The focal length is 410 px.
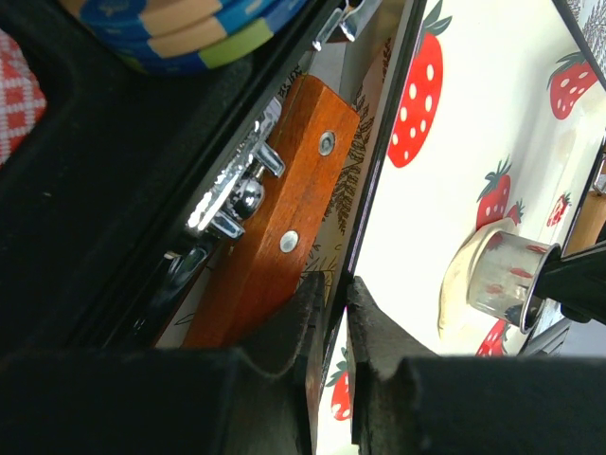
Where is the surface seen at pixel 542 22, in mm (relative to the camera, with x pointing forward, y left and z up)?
(199, -124, 106)

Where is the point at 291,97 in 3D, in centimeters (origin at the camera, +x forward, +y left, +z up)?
(11.1, 0.3, 3.5)

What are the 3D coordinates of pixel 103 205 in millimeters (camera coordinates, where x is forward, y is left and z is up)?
(58, 27, 3)

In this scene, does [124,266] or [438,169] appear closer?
[124,266]

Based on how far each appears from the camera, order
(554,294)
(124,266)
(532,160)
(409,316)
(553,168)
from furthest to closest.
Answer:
(553,168), (532,160), (554,294), (409,316), (124,266)

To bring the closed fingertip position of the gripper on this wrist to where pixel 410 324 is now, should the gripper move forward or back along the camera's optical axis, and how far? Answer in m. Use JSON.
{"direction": "forward", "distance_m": 0.075}

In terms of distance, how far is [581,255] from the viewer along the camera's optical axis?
23.3 centimetres

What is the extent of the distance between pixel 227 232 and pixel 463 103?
0.150 metres

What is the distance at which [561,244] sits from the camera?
16.34 inches

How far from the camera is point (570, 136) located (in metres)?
0.320

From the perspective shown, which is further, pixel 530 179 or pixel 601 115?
pixel 601 115

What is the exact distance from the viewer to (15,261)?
0.197 ft

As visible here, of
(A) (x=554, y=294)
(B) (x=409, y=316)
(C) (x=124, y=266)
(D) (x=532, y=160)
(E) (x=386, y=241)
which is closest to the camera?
(C) (x=124, y=266)

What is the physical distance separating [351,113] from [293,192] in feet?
0.105

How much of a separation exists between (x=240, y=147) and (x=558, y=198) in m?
0.380

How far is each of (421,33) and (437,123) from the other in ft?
0.138

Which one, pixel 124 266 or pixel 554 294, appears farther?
pixel 554 294

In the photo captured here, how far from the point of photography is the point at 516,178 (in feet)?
0.871

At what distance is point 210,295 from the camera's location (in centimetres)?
10.8

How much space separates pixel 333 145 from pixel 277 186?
0.023m

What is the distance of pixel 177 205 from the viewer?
6.4cm

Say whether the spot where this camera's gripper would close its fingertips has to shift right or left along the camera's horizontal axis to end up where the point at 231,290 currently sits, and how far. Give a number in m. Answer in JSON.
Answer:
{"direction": "left", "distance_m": 0.029}

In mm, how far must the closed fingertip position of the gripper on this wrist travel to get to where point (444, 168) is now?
87

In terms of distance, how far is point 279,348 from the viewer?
81 mm

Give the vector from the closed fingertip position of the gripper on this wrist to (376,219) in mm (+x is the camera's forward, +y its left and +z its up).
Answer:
(18, -19, 24)

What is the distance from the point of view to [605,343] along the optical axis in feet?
2.268

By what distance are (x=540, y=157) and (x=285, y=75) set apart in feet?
0.930
